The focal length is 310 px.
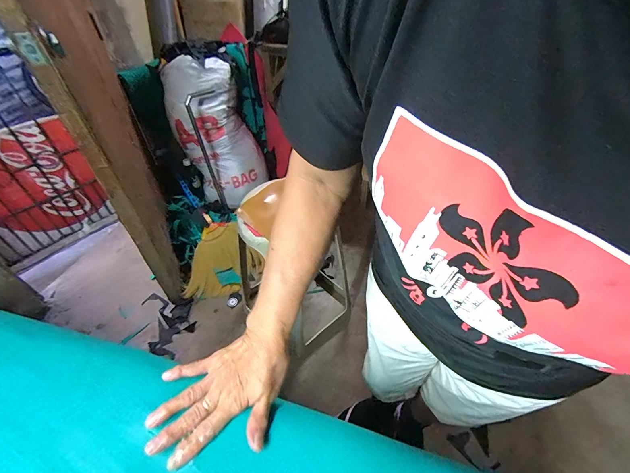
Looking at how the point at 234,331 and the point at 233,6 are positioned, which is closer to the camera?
the point at 234,331

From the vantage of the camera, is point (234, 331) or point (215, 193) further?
point (215, 193)

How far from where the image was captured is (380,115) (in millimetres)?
209

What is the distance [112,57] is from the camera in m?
1.242

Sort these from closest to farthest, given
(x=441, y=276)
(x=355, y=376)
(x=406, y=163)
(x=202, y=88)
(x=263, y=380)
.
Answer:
(x=406, y=163), (x=441, y=276), (x=263, y=380), (x=355, y=376), (x=202, y=88)

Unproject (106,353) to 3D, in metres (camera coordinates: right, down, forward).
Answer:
(-0.309, 0.175, 0.476)

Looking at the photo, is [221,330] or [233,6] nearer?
[221,330]

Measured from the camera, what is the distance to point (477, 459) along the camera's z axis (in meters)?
0.928

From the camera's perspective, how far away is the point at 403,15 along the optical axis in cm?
16.3

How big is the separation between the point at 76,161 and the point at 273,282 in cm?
171.9

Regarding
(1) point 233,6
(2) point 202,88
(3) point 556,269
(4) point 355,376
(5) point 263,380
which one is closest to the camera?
(3) point 556,269

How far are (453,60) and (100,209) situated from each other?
203.9 cm

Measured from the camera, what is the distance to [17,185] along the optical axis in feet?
4.858

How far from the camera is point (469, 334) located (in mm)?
281

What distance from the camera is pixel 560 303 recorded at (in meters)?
0.168

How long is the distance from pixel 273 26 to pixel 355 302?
1153mm

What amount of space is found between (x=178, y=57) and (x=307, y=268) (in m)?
1.270

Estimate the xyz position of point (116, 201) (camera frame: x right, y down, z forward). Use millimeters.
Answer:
(-587, -104, 949)

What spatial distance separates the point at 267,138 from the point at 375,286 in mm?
1344

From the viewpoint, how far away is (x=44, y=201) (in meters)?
1.579

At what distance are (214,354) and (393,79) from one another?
36.3 cm

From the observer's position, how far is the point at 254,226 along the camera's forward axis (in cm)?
83.1

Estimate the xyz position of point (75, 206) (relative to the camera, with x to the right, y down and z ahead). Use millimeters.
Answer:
(-1255, -157, 1684)
